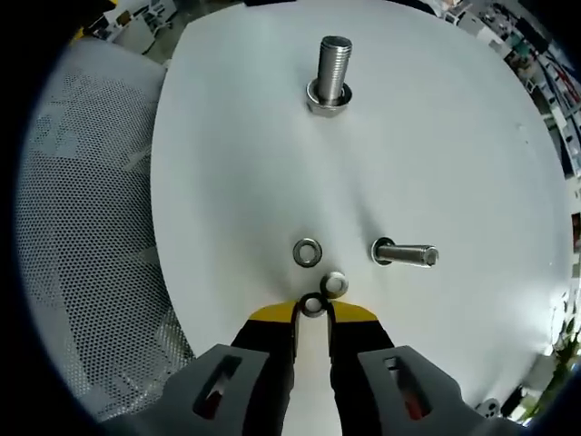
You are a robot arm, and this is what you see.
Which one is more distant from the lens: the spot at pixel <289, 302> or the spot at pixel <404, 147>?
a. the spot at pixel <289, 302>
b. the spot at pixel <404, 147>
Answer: b
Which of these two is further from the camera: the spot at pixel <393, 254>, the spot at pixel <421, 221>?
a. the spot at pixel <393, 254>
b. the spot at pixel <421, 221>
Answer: b
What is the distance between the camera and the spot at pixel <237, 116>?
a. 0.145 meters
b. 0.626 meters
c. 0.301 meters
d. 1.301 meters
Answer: a
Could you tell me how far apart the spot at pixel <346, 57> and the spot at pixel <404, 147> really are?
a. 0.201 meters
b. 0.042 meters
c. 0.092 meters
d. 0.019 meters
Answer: c
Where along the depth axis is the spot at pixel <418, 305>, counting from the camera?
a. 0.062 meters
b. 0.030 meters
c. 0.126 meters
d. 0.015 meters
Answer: c
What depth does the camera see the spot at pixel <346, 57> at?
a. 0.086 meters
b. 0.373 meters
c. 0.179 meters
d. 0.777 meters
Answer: a
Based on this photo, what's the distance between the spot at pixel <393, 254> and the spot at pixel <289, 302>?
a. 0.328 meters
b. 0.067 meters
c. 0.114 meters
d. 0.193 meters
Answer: b
